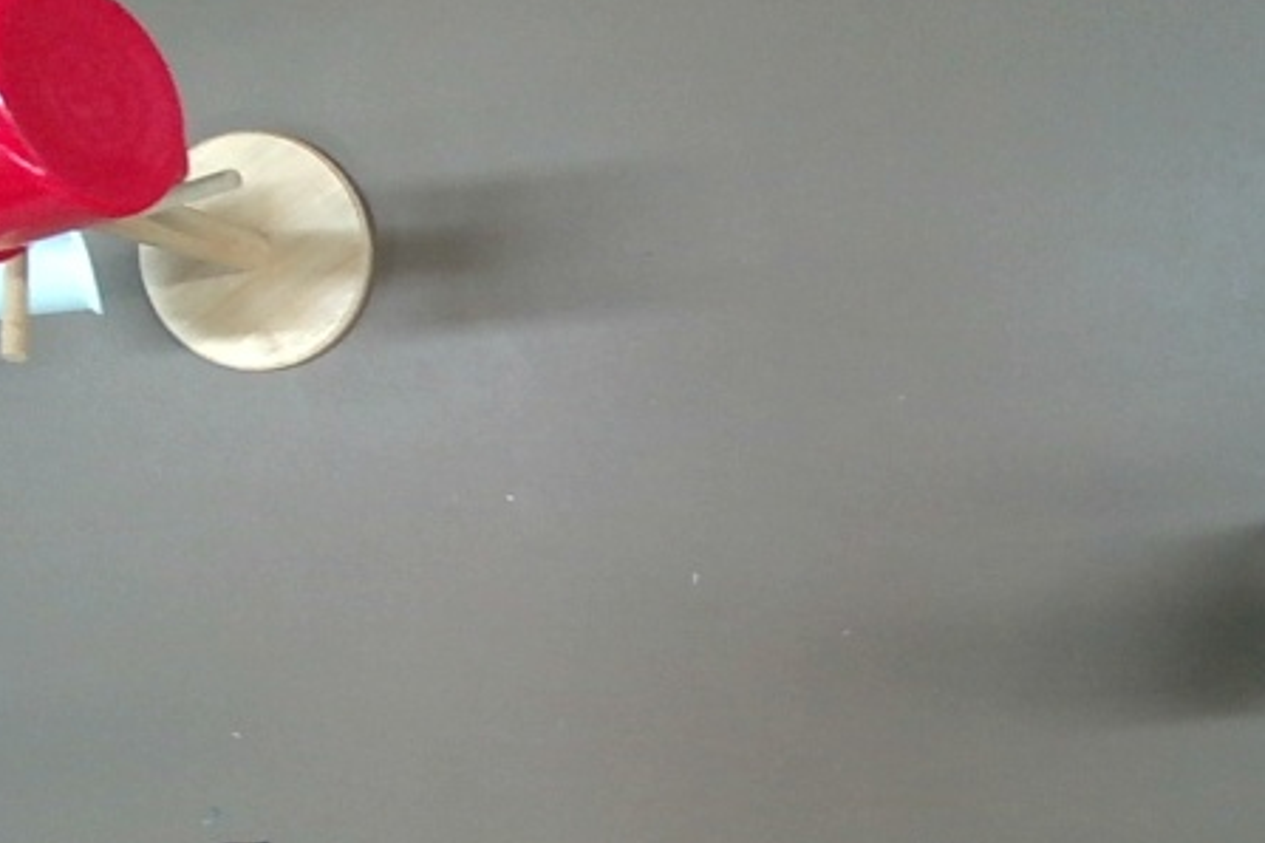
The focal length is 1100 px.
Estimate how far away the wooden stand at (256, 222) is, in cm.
57.6
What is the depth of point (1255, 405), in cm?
56.5
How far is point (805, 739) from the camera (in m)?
0.597
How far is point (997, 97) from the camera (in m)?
0.557
